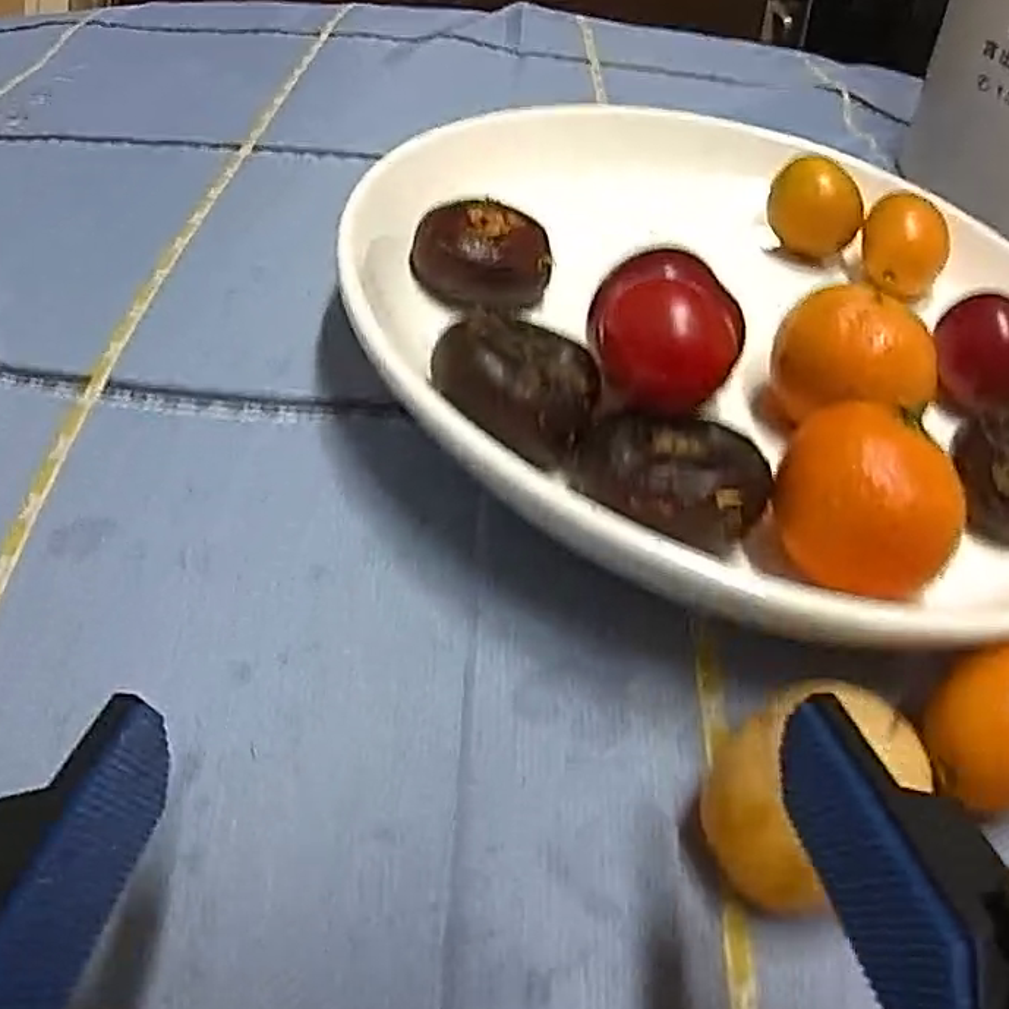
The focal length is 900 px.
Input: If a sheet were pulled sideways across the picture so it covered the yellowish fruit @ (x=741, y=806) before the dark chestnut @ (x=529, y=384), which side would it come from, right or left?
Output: Right.
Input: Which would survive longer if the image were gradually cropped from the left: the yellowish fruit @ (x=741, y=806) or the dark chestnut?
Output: The yellowish fruit.
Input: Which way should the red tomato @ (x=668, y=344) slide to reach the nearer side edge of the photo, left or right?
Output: Right.
